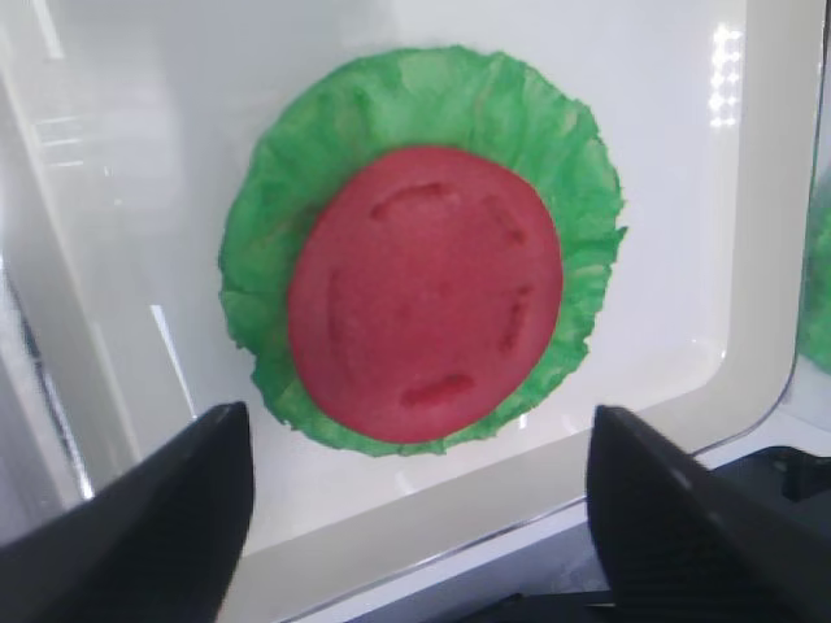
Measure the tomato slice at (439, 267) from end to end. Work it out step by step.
True size: about 8.3 cm
Edge pixels: (357, 432), (492, 162)
Size in the image = sqrt((492 - 357)^2 + (432 - 162)^2) = 302 px
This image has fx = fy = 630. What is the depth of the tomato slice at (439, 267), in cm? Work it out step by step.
Depth = focal length * true size / size in the image = 630 * 8.3 / 302 = 17.3 cm
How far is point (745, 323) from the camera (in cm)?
26.1
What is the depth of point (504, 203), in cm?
17.6
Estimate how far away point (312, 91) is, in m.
0.156
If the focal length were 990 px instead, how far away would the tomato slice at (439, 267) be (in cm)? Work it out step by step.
Depth = focal length * true size / size in the image = 990 * 8.3 / 302 = 27.2 cm
